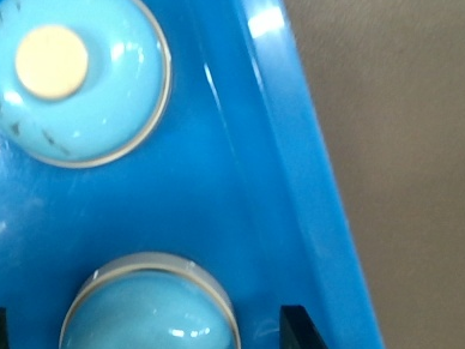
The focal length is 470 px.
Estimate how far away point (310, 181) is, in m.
0.135
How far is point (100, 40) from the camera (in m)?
0.130
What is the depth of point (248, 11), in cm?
13.3
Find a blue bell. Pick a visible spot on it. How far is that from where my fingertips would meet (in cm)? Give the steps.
Where the fingertips would meet: pixel (143, 314), depth ≈ 16.4 cm
Blue bell: pixel (154, 330), depth ≈ 13.4 cm
Ahead = object depth − fingertip depth = 13.4 − 16.4 = -3.0 cm
Right of the fingertips ≈ 0.5 cm
Down from the fingertips ≈ -0.6 cm
Total distance = √(ahead² + right² + down²) = √((-3.0)² + 0.5² + (-0.6)²) = 3.1 cm
